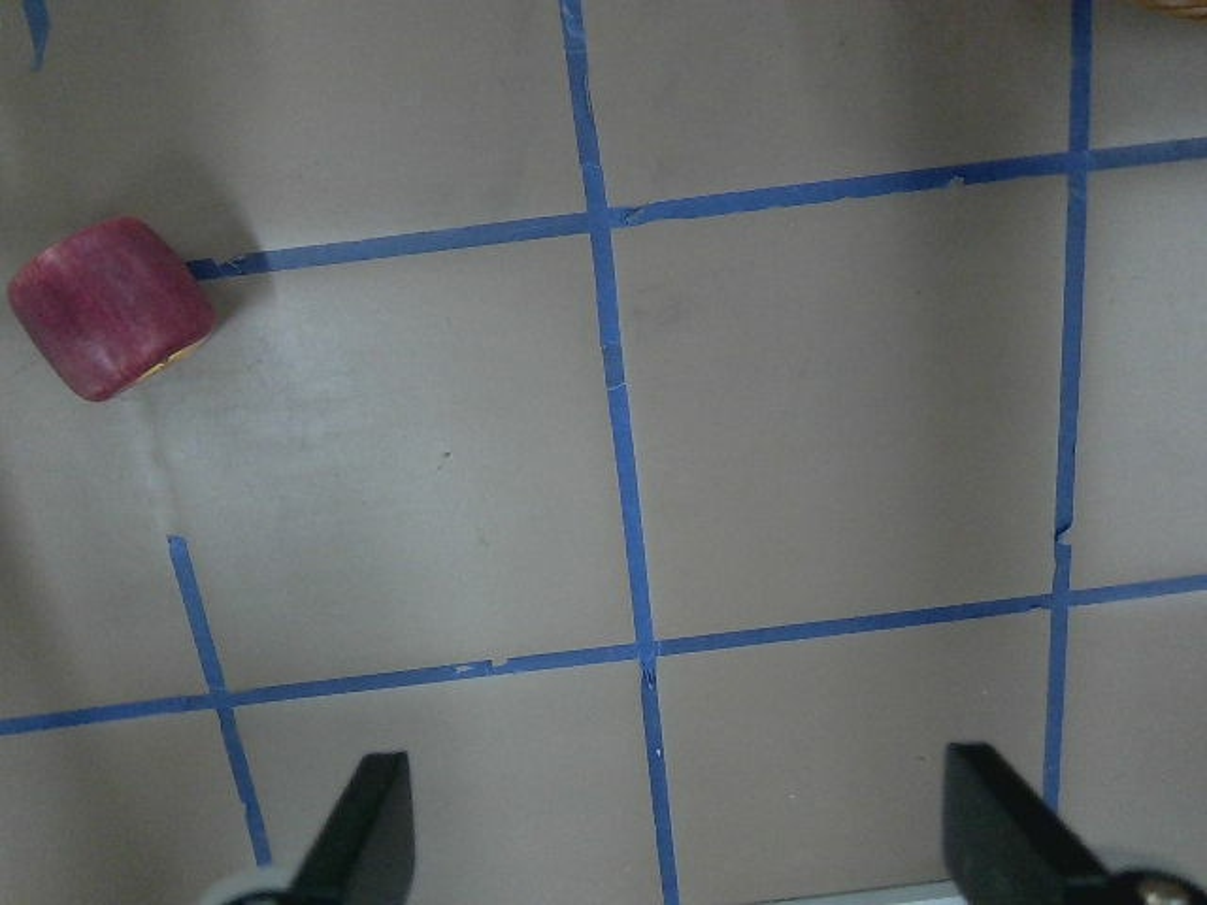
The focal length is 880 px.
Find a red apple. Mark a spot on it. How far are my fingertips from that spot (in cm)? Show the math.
Where the fingertips would meet: pixel (672, 770), depth ≈ 16.0 cm
Red apple: pixel (110, 306), depth ≈ 38.2 cm
Ahead = object depth - fingertip depth = 38.2 - 16.0 = 22.2 cm
Right of the fingertips ≈ -22.9 cm
Down from the fingertips ≈ -12.3 cm
Total distance = sqrt(ahead^2 + right^2 + down^2) = sqrt(22.2^2 + (-22.9)^2 + (-12.3)^2) = 34.2 cm
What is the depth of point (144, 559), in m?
0.475
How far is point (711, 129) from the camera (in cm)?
41.7
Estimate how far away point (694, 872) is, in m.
0.552
